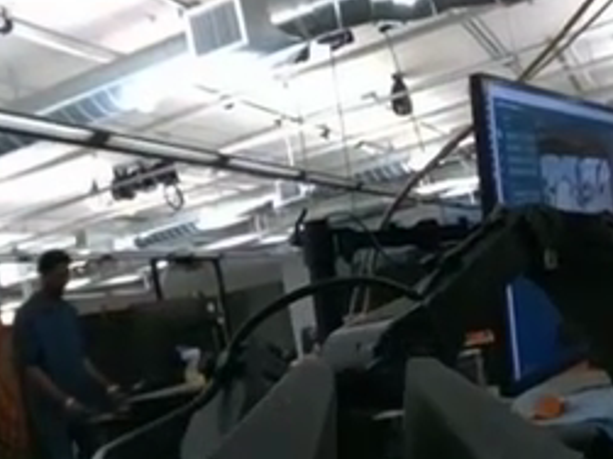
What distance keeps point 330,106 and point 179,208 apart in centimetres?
118.3

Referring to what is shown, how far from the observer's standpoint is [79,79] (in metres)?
3.994

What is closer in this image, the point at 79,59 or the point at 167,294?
the point at 79,59

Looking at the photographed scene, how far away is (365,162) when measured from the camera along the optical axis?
202.25 inches

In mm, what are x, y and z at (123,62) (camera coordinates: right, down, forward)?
(-904, -823, 3921)

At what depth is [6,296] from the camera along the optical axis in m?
5.281

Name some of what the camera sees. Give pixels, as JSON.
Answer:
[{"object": "person", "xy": [52, 374]}]

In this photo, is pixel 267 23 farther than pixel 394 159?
No

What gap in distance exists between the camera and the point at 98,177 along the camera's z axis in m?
5.214

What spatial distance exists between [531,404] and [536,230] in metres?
0.808

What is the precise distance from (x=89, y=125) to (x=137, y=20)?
88.9cm

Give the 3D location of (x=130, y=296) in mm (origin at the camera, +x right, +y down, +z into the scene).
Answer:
(-1125, 433, 5042)

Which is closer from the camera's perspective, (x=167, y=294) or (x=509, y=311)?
(x=509, y=311)

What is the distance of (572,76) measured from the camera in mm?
4747

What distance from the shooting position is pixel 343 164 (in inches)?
202.57

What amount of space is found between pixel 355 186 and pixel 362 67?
82.8 cm

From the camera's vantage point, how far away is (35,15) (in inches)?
135.93

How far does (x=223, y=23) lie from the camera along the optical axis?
11.849 feet
